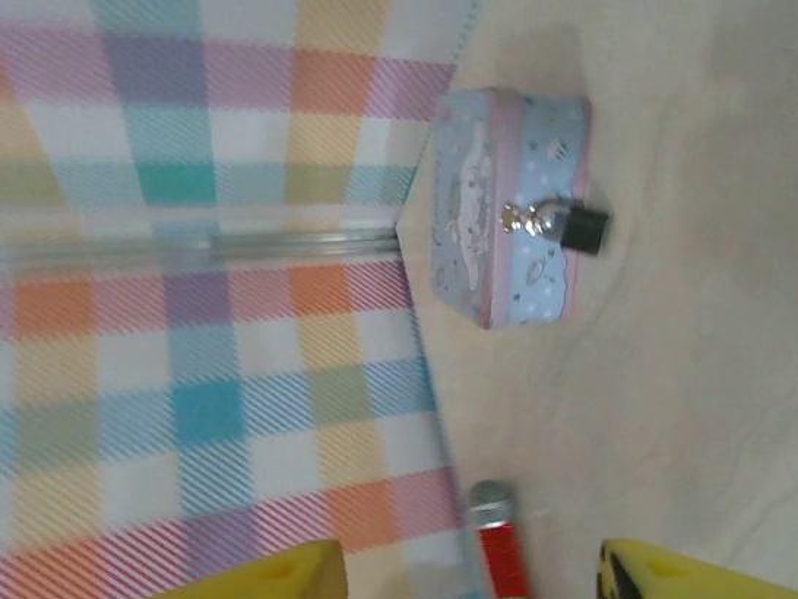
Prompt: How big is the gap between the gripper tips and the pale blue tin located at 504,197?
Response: 34.7 centimetres

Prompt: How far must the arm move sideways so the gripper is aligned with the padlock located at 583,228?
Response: Right 8.4 centimetres

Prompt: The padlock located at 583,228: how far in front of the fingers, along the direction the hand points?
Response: 33.5 centimetres

